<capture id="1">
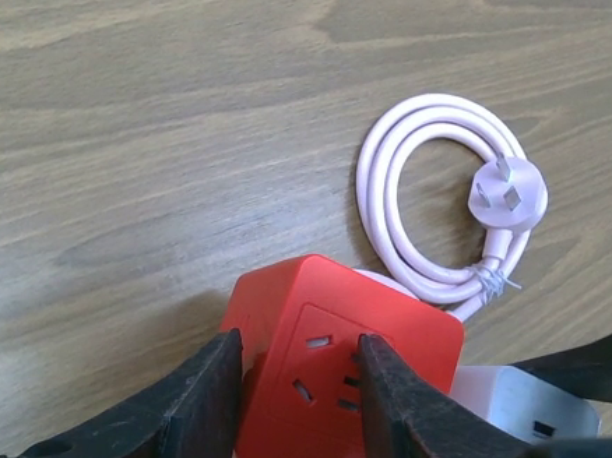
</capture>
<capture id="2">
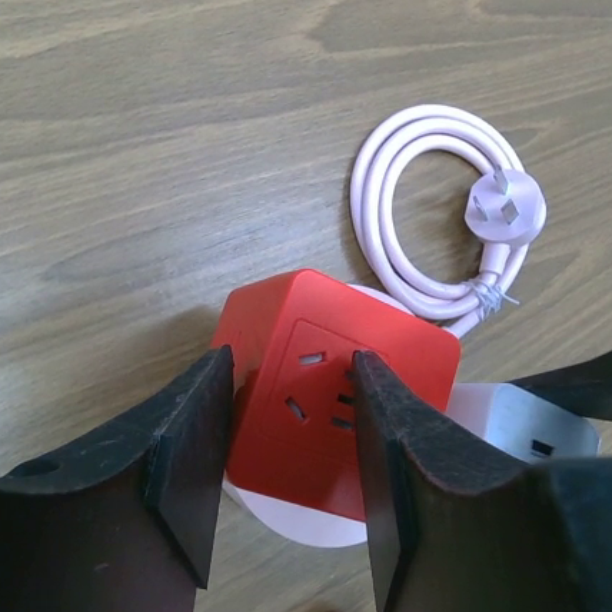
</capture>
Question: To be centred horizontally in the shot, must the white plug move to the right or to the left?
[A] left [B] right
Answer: [A]

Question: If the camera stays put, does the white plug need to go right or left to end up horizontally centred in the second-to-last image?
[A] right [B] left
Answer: [B]

